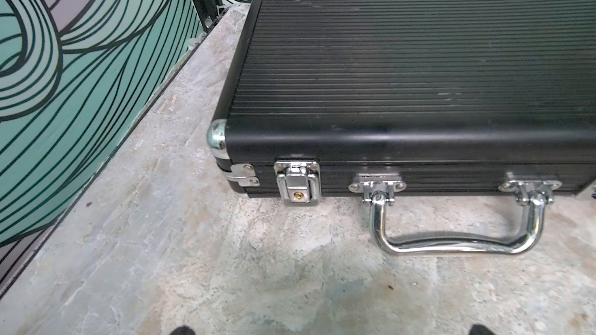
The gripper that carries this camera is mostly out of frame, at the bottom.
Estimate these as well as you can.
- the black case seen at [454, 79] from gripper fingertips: 0.155 metres
